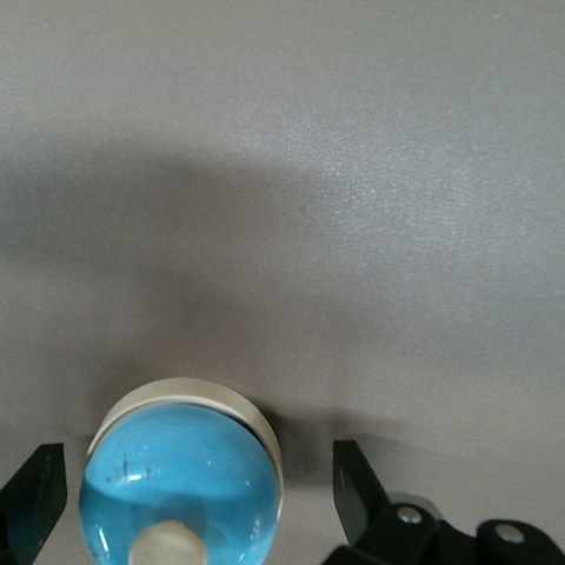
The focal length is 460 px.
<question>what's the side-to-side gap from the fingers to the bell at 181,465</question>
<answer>left by 0.2 centimeters</answer>
